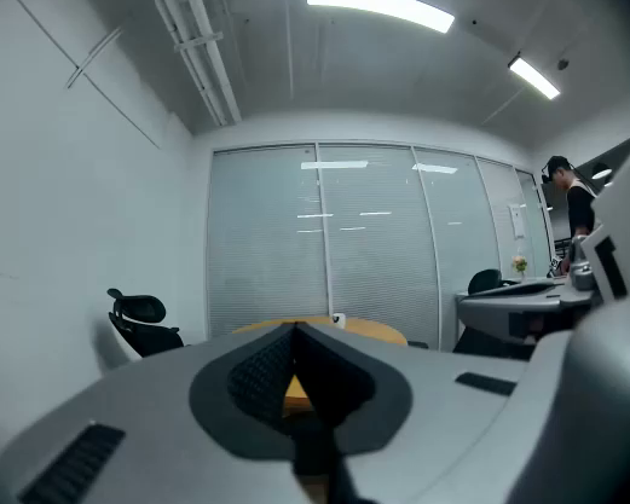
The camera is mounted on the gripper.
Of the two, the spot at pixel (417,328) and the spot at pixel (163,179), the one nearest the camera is the spot at pixel (163,179).
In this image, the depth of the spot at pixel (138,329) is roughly 55 centimetres.
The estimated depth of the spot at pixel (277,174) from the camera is 155 centimetres.
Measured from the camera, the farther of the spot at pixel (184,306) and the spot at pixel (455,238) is the spot at pixel (455,238).
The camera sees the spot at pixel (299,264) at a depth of 152 centimetres.
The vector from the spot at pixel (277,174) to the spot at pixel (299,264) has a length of 84 centimetres.
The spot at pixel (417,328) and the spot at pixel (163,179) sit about 257 centimetres from each other.
